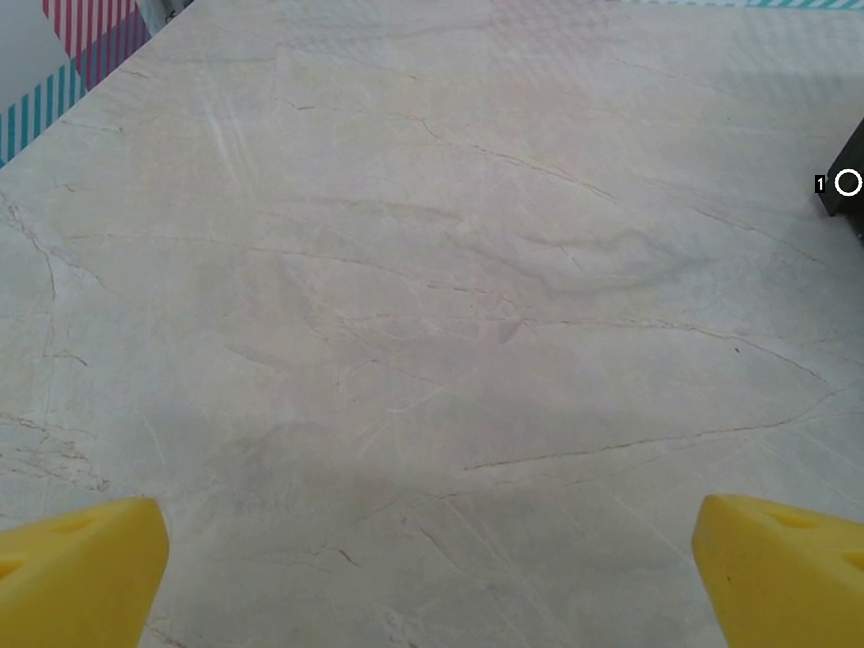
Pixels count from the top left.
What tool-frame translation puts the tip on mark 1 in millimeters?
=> Right 160 millimeters, then up 34 millimeters, then forward 134 millimeters.
